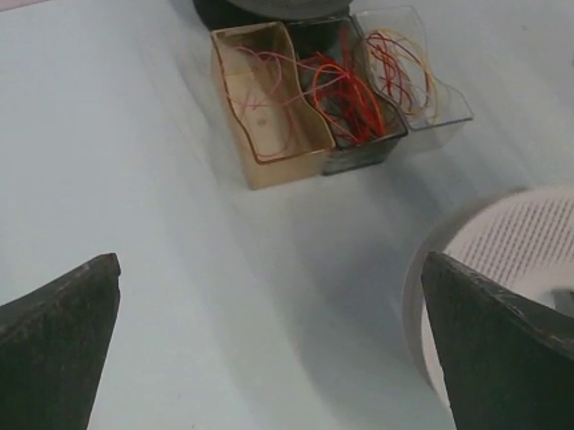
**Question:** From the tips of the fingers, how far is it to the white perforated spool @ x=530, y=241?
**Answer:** 27.7 cm.

